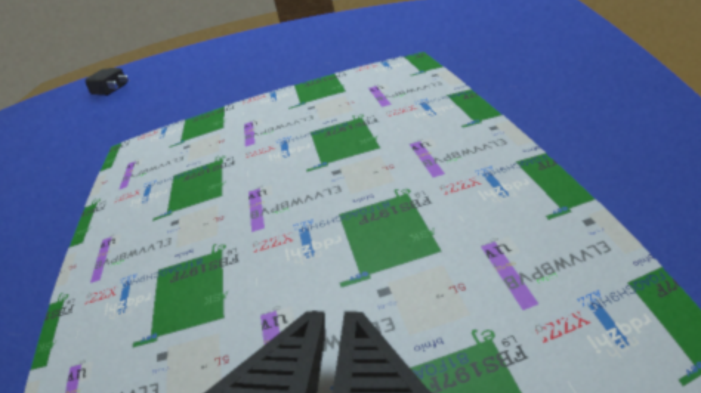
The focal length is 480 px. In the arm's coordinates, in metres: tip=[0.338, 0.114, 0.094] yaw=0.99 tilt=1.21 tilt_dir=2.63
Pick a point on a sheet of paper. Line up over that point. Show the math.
Sheet of paper: pixel (438, 278)
Spot straight below the gripper: (344, 347)
Offset right in the image ≈ 0.028 m
Offset up in the image ≈ 0.022 m
Image right, in the arm's axes = (cos(yaw), sin(yaw)) = (cos(0.99), sin(0.99)) = (0.549, 0.836)
Image up, in the arm's axes = (-sin(yaw), cos(yaw)) = (-0.836, 0.549)
Move = offset right × image right + offset up × image up = 0.028 × (0.549, 0.836) + 0.022 × (-0.836, 0.549) = (-0.003, 0.035) m
Goal = tip + move = (0.338, 0.114) + (-0.003, 0.035) = (0.335, 0.149) m
Distance to move = √((-0.003)² + 0.035²) = 0.035 m
Lined up before moving (within 0.02 m)? 0.035 ≥ 0.02, so no
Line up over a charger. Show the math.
Charger: pixel (105, 81)
Spot straight below the gripper: (344, 347)
Offset right in the image ≈ -0.230 m
Offset up in the image ≈ 0.280 m
Image right, in the arm's axes = (cos(yaw), sin(yaw)) = (cos(0.99), sin(0.99)) = (0.549, 0.836)
Image up, in the arm's axes = (-sin(yaw), cos(yaw)) = (-0.836, 0.549)
Move = offset right × image right + offset up × image up = -0.230 × (0.549, 0.836) + 0.280 × (-0.836, 0.549) = (-0.360, -0.039) m
Goal = tip + move = (0.338, 0.114) + (-0.360, -0.039) = (-0.022, 0.075) m
Distance to move = √((-0.360)² + (-0.039)²) = 0.362 m
Lined up before moving (within 0.02 m)? 0.362 ≥ 0.02, so no
